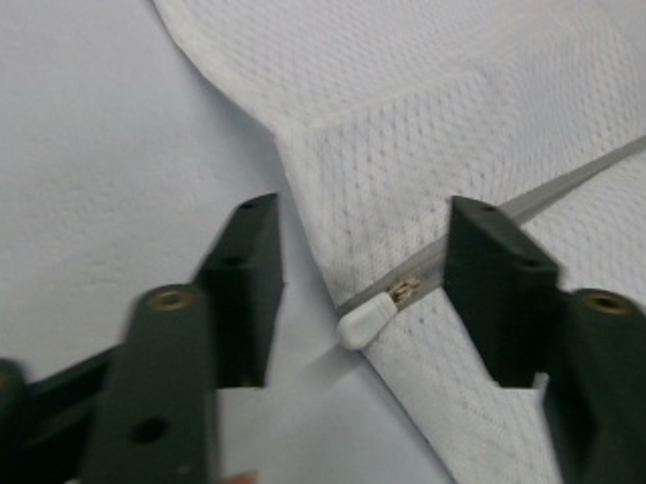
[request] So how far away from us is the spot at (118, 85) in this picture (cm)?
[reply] Estimated at 16.2 cm.
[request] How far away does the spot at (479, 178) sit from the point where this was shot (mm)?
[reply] It's roughly 190 mm from the lens.
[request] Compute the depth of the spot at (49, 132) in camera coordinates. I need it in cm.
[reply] Maybe 14.6 cm.
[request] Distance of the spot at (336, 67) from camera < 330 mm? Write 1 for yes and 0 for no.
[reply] 1
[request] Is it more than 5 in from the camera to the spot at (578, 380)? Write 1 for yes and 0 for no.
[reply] 0
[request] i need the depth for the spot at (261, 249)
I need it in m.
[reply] The depth is 0.092 m.
